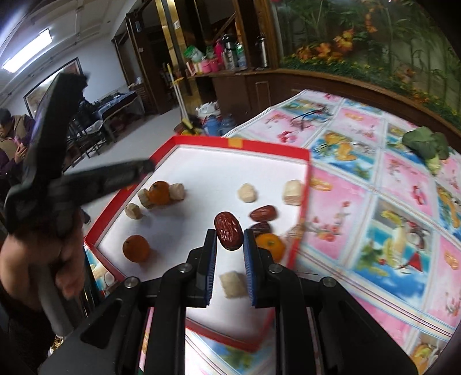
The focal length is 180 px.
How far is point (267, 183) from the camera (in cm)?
23.9
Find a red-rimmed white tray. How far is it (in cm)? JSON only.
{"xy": [212, 167], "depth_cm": 28.1}
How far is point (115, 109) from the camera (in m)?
2.573
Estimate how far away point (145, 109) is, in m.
3.313
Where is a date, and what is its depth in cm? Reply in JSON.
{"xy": [229, 233], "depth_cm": 11.0}
